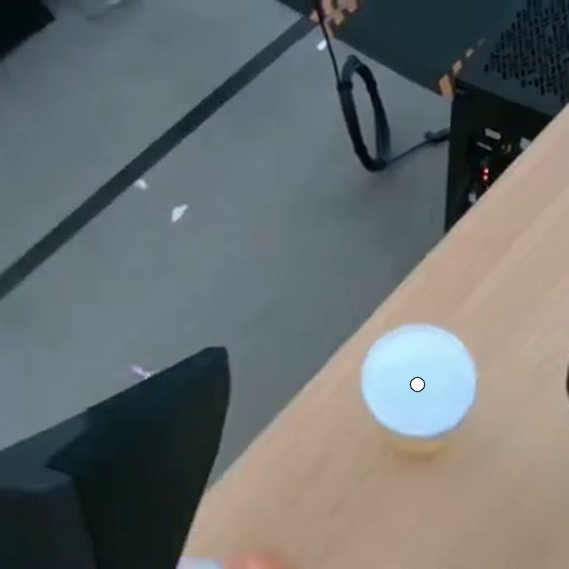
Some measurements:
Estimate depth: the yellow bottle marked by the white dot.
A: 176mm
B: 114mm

B: 114mm

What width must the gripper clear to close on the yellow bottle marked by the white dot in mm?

26mm

